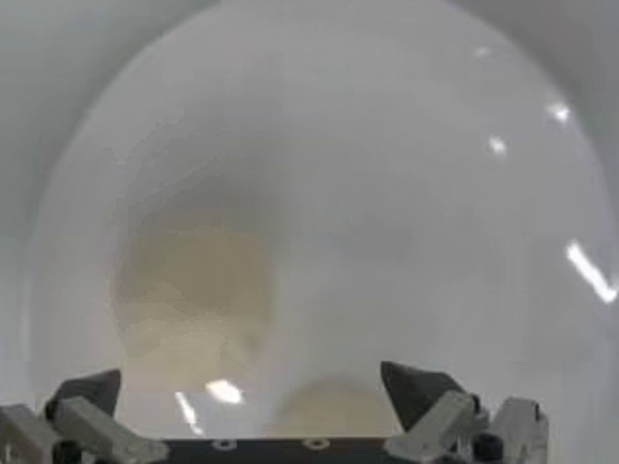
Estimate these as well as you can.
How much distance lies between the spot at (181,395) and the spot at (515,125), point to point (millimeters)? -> 222 mm.
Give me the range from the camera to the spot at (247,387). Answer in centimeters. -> 33.0 cm.
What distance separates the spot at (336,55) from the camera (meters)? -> 0.318 m.
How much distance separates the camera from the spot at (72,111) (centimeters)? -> 29.4 cm.
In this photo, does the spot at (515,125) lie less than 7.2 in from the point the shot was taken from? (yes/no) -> No.
